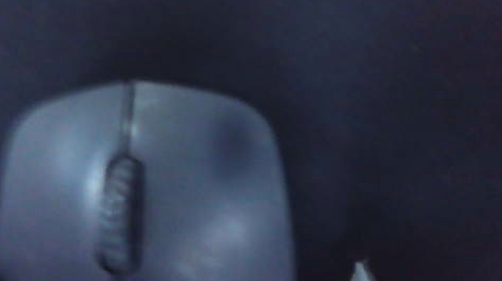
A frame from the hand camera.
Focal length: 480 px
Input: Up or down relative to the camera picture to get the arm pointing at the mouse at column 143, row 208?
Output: up
